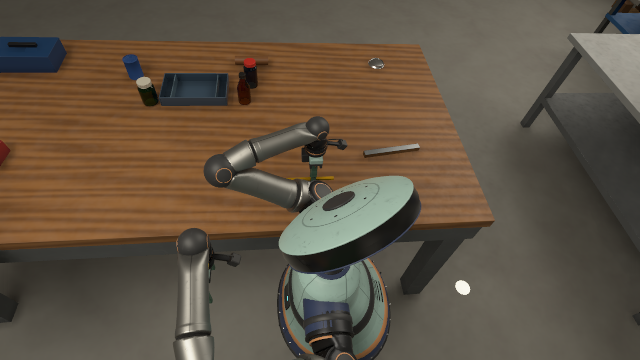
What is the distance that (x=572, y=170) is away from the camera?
2916 mm

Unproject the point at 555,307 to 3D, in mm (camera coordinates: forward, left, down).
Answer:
(2231, -1420, 769)

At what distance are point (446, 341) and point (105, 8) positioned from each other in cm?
426.2

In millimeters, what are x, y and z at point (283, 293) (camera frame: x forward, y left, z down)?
(1106, 109, 339)

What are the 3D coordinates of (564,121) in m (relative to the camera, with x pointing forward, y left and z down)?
(2.756, -1.822, -0.436)

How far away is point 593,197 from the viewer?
2.768m

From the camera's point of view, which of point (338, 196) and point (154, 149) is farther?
point (154, 149)

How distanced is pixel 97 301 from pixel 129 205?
3.334ft

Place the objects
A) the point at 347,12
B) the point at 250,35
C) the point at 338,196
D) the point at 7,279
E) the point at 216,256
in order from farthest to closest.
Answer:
the point at 347,12 > the point at 250,35 > the point at 7,279 > the point at 216,256 > the point at 338,196

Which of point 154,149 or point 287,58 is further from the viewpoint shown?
point 287,58

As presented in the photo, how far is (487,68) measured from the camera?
3648mm

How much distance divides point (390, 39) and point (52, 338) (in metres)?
3.643

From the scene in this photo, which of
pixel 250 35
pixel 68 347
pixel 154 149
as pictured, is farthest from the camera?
pixel 250 35

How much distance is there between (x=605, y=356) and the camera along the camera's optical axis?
208.1 cm

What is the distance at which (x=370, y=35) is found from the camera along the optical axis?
3.837 metres

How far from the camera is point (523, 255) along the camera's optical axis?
2427 mm

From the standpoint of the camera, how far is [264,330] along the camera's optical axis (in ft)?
6.637

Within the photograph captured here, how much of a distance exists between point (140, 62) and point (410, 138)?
140.6 centimetres

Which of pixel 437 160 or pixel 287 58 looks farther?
pixel 287 58

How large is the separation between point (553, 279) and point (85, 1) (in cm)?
483.2

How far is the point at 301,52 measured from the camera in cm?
204.4

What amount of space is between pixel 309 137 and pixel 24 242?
3.529ft

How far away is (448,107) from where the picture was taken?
3252mm
